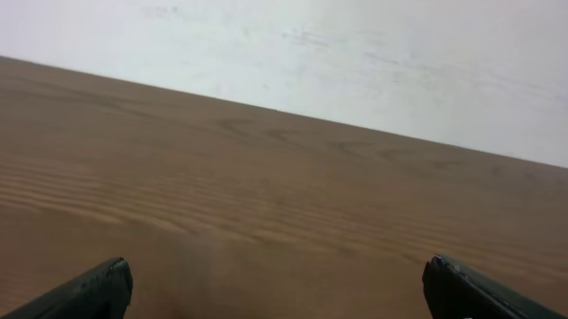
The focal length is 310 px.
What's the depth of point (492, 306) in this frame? 67 mm.
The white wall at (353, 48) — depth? 558 mm.
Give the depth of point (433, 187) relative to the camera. 501 mm.
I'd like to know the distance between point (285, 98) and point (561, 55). 518 mm.
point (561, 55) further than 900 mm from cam No.
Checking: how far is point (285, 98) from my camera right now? 603 mm.
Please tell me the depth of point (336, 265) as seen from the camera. 318 mm.
